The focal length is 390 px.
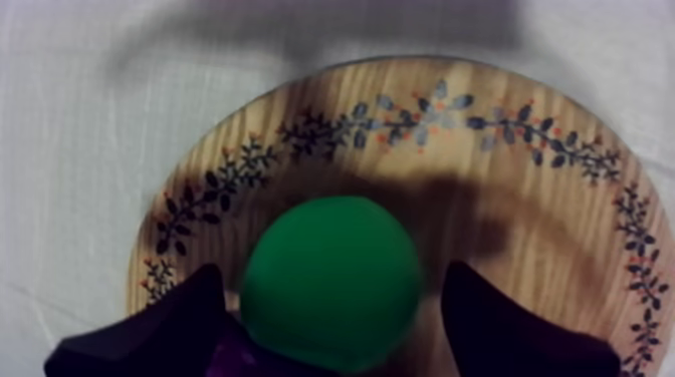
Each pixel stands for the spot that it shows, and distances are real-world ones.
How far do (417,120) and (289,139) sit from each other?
0.169ft

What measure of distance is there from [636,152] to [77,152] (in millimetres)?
290

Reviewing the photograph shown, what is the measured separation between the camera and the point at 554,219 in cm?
15.7

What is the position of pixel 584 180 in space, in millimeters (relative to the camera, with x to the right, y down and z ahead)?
(104, -4, 150)

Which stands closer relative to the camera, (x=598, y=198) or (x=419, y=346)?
(x=598, y=198)

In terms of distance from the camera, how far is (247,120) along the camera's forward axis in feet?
0.507

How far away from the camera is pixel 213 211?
0.538ft

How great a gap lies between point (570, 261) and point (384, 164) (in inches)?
3.97

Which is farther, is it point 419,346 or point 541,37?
point 419,346

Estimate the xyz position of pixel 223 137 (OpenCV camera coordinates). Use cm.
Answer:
(-5.2, -2.2, 15.6)

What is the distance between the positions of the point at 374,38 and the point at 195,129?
8.9cm

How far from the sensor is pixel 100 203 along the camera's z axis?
0.177 m

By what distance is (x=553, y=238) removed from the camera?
160mm

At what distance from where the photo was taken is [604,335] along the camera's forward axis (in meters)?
0.167

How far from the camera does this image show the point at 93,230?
181 millimetres

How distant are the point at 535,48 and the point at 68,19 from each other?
23.8 centimetres

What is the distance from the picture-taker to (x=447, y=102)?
5.82 inches

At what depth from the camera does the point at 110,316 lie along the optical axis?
0.630ft

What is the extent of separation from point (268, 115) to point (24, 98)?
0.532 ft

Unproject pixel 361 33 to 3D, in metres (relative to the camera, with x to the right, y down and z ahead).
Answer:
(0.005, -0.066, 0.155)

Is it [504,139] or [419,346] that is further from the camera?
[419,346]
